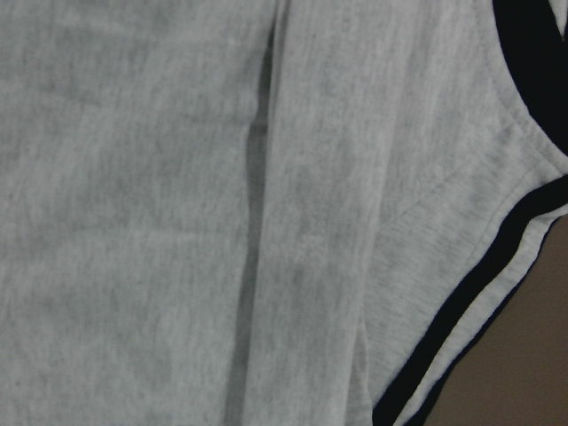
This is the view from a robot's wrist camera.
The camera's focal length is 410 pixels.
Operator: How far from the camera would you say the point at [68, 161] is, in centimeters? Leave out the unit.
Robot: 12.8
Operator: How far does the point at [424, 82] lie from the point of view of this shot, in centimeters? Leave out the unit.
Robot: 14.9
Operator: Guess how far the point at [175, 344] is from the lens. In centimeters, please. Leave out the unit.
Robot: 15.2
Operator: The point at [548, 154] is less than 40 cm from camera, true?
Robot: Yep.
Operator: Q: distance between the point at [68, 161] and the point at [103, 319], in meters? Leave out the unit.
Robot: 0.055
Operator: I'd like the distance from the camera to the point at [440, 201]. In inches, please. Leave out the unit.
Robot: 6.4
